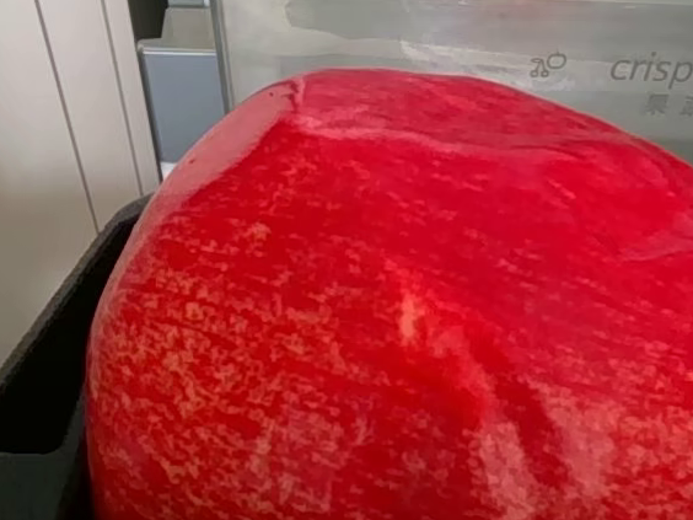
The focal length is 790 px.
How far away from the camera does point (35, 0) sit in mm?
606

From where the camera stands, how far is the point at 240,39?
1.161ft

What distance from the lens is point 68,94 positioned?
669 millimetres

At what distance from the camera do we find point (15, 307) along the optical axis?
2.861 ft

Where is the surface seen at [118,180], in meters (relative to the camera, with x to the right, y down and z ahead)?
(-0.212, -0.075, 0.737)

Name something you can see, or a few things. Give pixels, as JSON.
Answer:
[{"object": "big red apple", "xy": [450, 375]}]

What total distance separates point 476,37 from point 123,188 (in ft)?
1.560

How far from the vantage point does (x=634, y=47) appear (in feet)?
1.168

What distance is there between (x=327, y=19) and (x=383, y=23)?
0.025 m

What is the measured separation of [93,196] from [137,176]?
0.178 feet

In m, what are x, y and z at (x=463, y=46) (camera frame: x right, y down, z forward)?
(0.053, -0.097, 0.354)

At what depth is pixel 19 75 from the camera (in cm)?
65.6

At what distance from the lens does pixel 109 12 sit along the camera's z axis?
2.018 feet

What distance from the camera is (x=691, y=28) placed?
0.349 m
